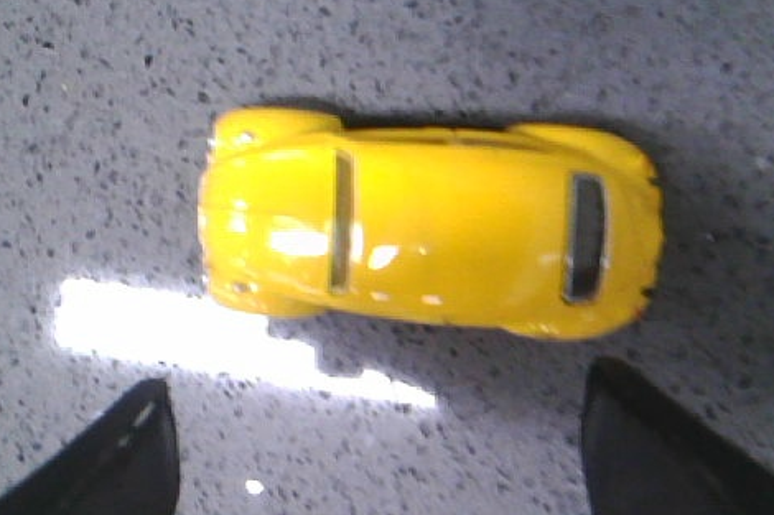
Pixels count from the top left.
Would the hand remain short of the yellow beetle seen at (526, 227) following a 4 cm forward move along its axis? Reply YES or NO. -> YES
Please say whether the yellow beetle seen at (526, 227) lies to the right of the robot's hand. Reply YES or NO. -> YES
